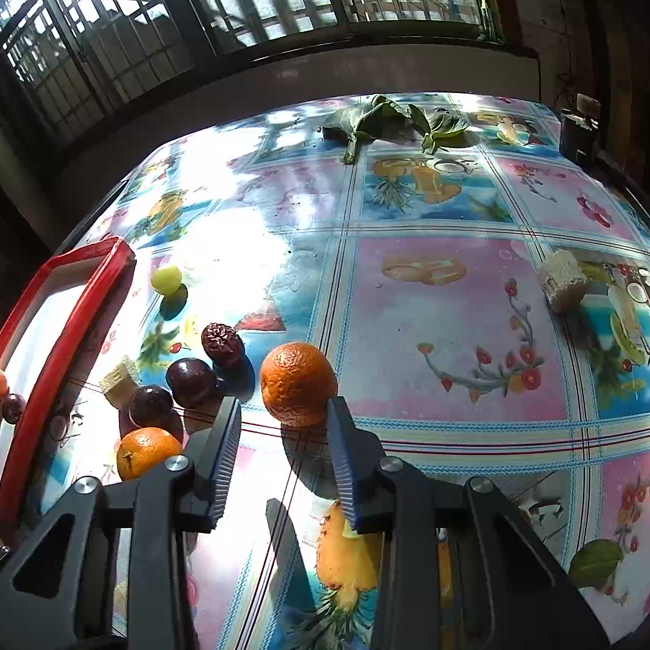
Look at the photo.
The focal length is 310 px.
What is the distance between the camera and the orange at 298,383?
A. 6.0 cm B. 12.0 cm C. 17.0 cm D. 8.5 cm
B.
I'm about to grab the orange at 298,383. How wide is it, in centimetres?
3.2 cm
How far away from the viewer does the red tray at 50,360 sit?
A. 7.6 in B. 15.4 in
A.
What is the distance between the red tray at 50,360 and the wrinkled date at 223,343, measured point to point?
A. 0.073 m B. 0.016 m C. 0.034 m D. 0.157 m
D.
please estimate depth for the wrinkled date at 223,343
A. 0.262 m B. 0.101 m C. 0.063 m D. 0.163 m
D.
